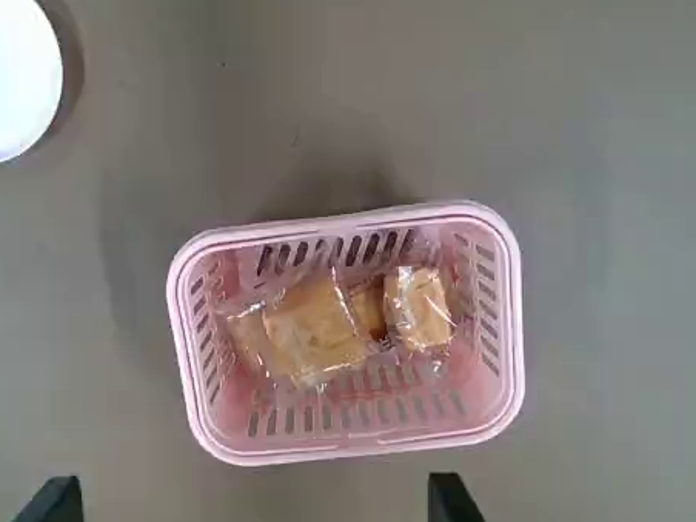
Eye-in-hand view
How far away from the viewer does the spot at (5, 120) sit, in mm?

The depth is 561 mm.

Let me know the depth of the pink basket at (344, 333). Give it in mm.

The camera is 498 mm from the pink basket at (344, 333).

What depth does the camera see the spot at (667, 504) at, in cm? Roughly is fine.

Roughly 69 cm.

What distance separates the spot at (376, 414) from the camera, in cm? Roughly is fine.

50 cm.

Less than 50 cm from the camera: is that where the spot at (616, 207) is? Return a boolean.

false

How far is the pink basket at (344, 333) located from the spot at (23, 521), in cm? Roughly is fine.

~39 cm

